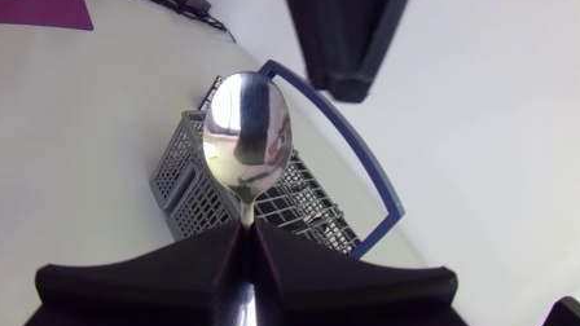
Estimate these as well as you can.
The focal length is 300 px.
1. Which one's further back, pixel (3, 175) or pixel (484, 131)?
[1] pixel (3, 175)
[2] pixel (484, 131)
[2]
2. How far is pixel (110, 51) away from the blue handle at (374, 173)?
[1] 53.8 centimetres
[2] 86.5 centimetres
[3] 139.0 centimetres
[1]
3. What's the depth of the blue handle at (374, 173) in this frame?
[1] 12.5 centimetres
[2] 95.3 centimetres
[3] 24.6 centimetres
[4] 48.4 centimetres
[3]
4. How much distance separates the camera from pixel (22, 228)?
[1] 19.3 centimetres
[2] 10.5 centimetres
[1]
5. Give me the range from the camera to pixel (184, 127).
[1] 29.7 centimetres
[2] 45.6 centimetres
[1]
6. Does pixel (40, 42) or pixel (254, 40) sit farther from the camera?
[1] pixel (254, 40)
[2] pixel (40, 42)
[1]
